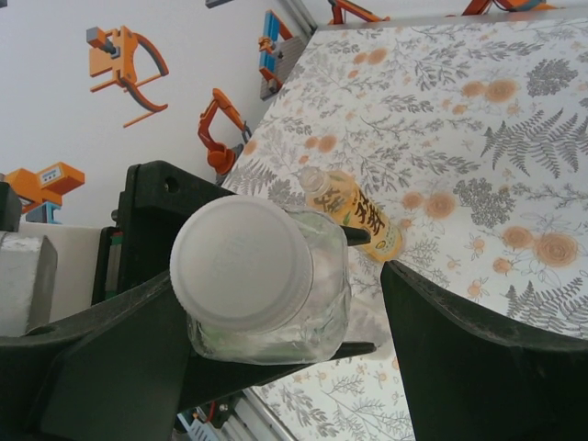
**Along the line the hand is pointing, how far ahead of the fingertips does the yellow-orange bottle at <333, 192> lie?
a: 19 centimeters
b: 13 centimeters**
a

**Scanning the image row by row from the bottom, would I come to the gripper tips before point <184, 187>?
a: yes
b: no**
a

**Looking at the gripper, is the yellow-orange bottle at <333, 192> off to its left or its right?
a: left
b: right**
b

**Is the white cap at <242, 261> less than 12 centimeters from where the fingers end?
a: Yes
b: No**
a

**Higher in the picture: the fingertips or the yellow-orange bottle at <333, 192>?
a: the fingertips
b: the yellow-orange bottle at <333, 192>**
b

